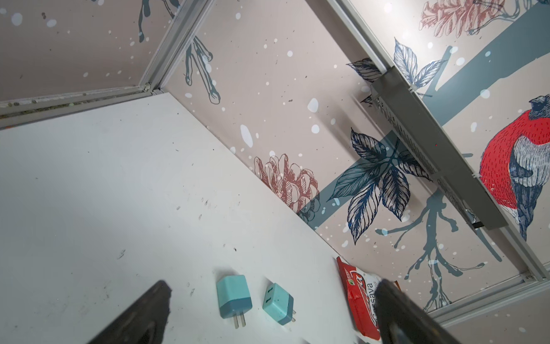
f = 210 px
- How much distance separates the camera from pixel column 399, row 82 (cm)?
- 38.6 centimetres
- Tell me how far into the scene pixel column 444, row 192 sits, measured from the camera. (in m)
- 0.498 metres
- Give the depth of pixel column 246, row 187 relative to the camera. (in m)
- 0.537 metres
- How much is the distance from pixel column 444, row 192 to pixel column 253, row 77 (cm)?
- 53.5 centimetres
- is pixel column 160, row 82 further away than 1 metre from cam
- no
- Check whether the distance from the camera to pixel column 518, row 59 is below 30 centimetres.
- no
